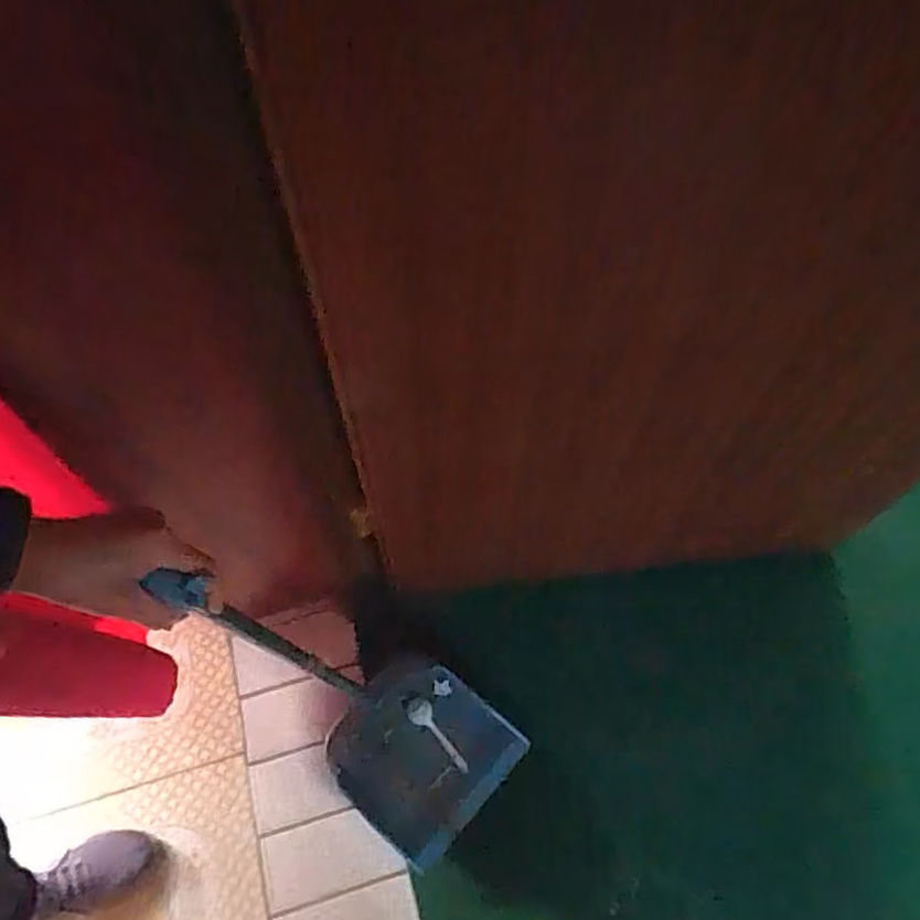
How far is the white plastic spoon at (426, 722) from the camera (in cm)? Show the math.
Edge pixels: (415, 698), (462, 774)
Real span across the view ≈ 13.3 cm
Span in pixels = √((462 − 415)² + (774 − 698)²) = 89 px
Focal length ≈ 700 px
Distance from the camera = focal length × real span / span in pixels = 700 × 13.3 / 89 = 104.6 cm
